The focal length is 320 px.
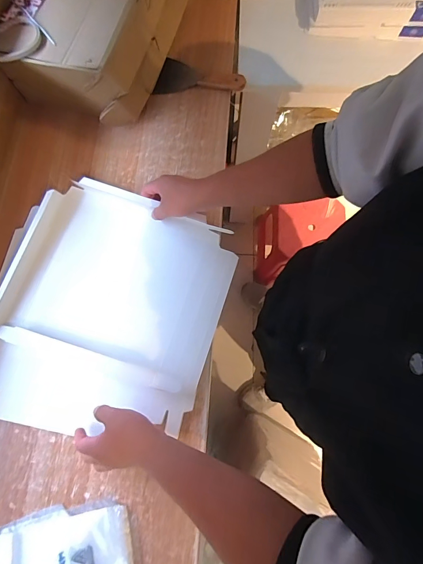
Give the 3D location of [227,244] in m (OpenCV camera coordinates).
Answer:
(0.065, -0.168, 1.365)

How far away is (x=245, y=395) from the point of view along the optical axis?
1.241 meters

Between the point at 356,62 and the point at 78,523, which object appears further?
the point at 356,62

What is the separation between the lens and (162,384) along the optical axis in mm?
477

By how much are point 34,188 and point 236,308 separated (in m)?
0.885

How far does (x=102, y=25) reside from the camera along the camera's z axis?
1.633 ft

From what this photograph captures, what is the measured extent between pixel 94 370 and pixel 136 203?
10.67 inches

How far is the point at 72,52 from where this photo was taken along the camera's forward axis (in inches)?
18.69

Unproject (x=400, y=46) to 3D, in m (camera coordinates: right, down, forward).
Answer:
(0.389, -0.487, 0.635)

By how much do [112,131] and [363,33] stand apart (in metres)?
0.543

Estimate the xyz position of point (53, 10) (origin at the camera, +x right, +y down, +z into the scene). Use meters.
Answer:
(-0.262, -0.451, 0.486)

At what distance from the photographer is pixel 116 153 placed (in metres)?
0.582

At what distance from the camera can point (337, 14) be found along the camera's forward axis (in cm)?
58.9

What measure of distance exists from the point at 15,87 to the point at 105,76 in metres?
0.208

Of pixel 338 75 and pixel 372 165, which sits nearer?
pixel 372 165

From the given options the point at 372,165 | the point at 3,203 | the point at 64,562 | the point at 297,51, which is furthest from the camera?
the point at 297,51

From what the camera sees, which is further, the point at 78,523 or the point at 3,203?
the point at 3,203

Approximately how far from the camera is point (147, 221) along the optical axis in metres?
0.533

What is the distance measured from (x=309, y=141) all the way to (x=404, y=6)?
486mm

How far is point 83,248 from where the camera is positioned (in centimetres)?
54.6

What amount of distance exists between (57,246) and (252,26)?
1.953ft

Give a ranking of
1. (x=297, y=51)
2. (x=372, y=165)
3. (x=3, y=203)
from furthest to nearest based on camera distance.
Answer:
(x=297, y=51) > (x=3, y=203) > (x=372, y=165)

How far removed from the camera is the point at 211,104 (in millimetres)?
598
